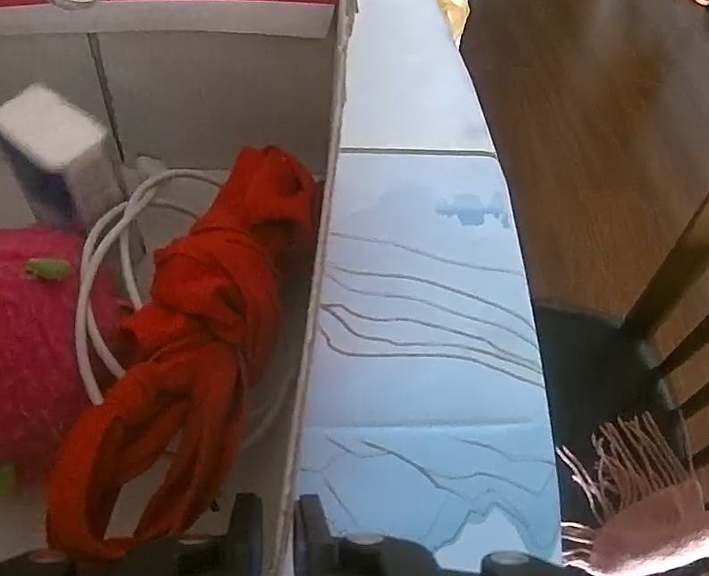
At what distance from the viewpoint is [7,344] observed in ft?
0.57

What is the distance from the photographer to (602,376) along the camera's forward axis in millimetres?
633

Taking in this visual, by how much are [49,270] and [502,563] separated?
0.521 ft

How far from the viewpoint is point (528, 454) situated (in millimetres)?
244

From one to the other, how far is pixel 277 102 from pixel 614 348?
19.82 inches

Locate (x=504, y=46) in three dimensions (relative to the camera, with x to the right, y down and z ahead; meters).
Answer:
(0.399, -0.635, 1.641)

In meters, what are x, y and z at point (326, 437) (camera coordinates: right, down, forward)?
(-0.010, 0.055, 0.241)

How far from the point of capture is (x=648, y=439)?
58.8cm

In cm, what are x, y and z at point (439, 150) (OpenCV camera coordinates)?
(4.3, -6.9, 33.0)

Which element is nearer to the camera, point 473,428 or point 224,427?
point 224,427

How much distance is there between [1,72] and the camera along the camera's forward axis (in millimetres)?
257

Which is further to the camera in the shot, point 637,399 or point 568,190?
point 568,190

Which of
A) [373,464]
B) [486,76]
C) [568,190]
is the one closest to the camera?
[373,464]

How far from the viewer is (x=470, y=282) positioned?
11.25 inches

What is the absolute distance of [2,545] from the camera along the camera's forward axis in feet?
0.66

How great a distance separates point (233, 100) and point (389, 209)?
0.282 ft

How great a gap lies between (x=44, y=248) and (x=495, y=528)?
18.3cm

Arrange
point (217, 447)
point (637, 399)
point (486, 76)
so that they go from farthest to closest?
point (486, 76)
point (637, 399)
point (217, 447)

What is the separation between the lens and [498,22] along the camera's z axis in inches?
67.10

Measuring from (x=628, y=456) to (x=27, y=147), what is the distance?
1.843 ft

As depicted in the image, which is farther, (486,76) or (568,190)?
(486,76)

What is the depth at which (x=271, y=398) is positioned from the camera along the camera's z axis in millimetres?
237

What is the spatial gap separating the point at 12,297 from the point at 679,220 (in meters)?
1.43
